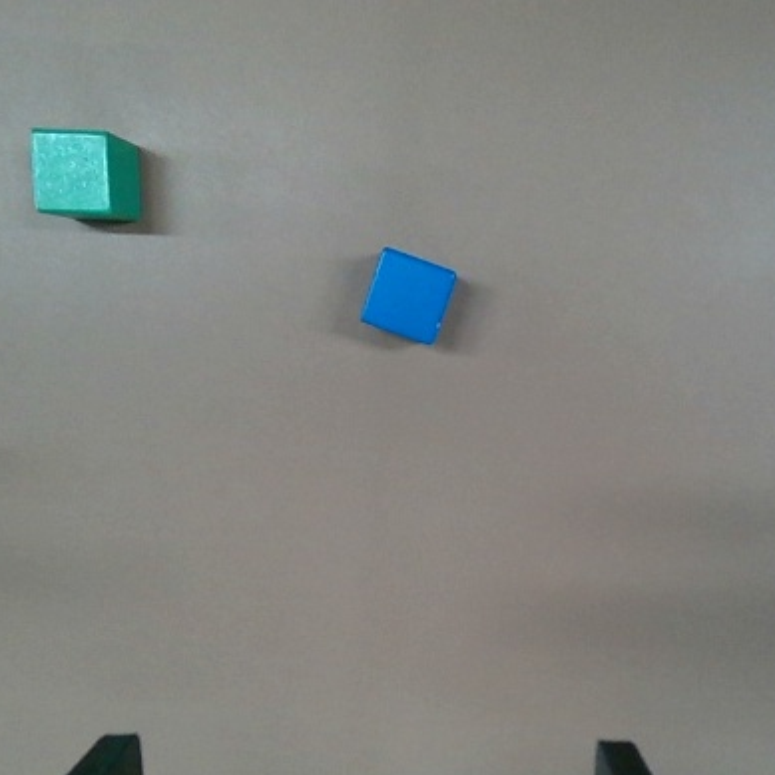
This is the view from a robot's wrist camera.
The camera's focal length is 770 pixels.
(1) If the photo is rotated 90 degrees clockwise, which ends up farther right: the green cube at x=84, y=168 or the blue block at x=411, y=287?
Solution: the green cube
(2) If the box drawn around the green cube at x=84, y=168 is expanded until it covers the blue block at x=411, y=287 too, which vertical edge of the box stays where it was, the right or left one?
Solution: left
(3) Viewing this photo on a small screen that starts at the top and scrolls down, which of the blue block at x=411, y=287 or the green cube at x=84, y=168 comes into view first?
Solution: the green cube
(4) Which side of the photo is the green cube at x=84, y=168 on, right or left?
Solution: left
